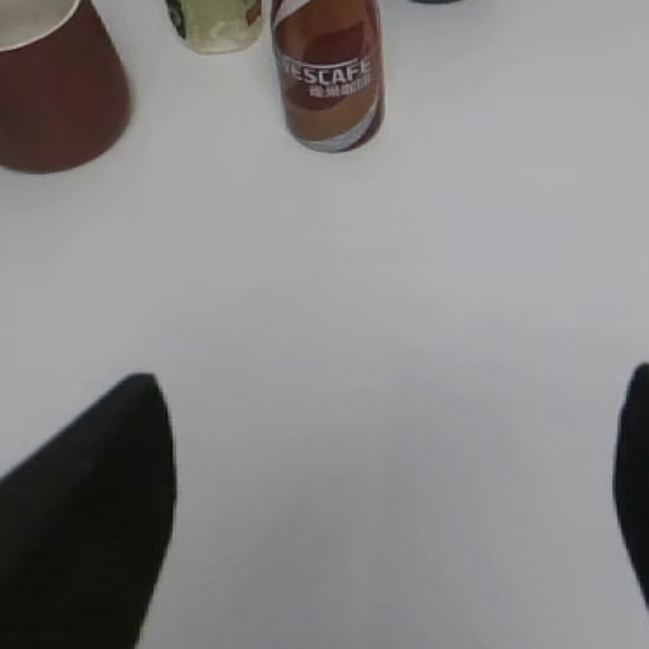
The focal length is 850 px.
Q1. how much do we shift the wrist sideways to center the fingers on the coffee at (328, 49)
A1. 1.1 inches left

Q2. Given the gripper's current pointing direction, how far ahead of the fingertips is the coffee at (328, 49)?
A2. 12.6 inches

